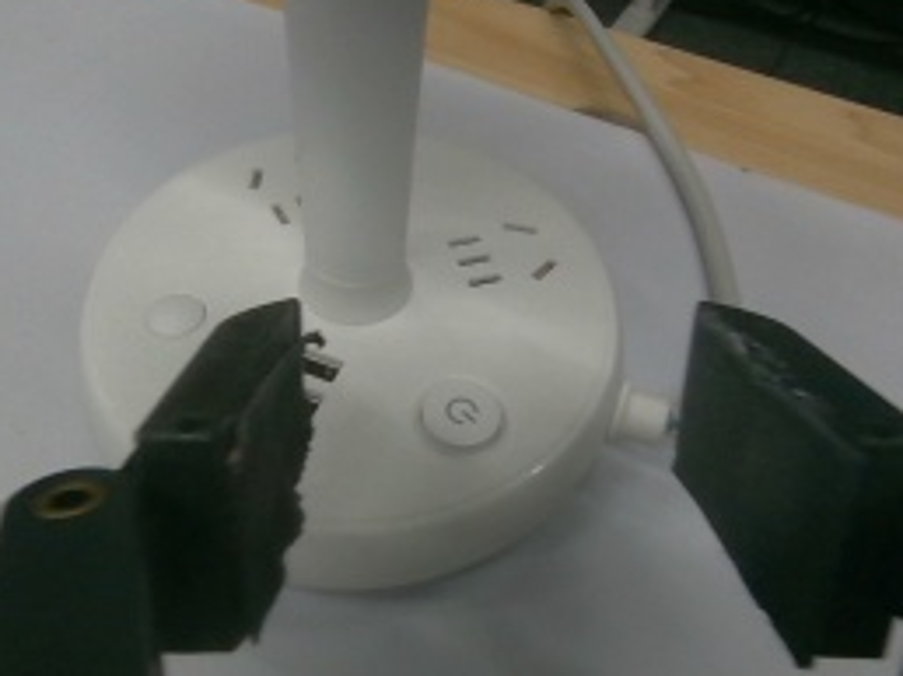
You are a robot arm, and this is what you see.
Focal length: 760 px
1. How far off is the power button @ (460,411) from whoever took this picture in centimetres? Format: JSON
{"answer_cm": 15}
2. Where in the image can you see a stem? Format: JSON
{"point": [355, 71]}
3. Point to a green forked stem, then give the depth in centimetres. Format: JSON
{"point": null, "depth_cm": null}
